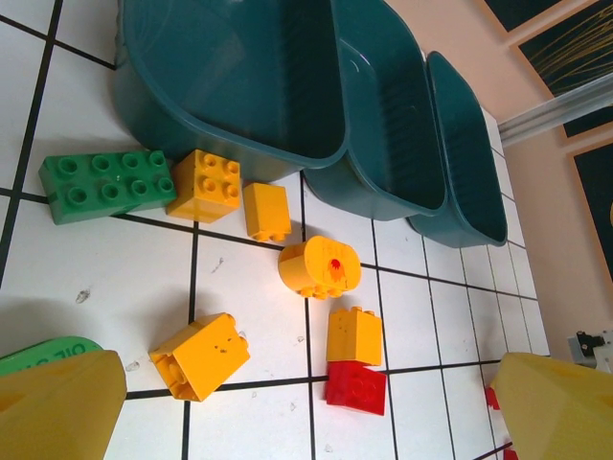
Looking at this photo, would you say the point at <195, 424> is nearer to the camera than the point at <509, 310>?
yes
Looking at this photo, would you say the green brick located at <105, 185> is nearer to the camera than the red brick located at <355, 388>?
yes
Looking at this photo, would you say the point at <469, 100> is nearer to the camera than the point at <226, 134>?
no
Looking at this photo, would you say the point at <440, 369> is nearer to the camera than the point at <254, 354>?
no
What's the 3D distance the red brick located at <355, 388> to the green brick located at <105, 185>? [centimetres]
22.3 cm
